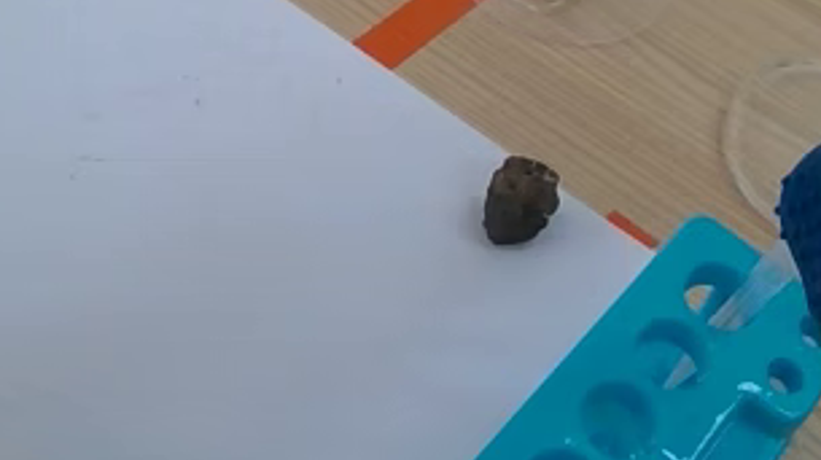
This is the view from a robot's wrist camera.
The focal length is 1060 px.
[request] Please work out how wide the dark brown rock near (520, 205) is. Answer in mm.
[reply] approximately 24 mm
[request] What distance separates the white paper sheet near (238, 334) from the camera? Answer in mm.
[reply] approximately 315 mm
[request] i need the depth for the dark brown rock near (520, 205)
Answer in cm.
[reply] approximately 33.6 cm
